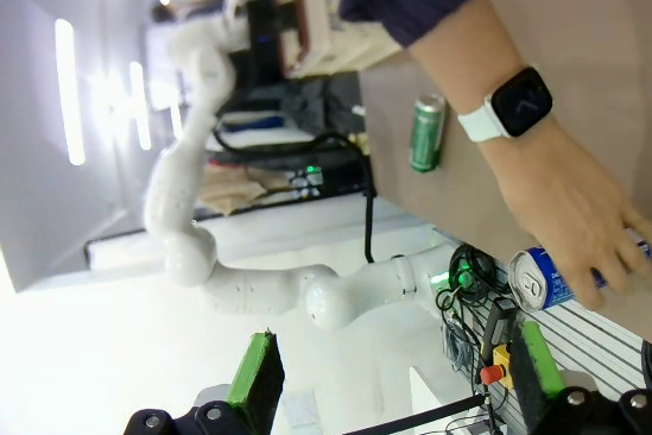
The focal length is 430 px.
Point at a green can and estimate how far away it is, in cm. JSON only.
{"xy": [429, 132], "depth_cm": 69.1}
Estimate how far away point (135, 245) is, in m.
1.78
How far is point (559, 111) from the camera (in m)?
0.43
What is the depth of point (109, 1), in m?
2.33
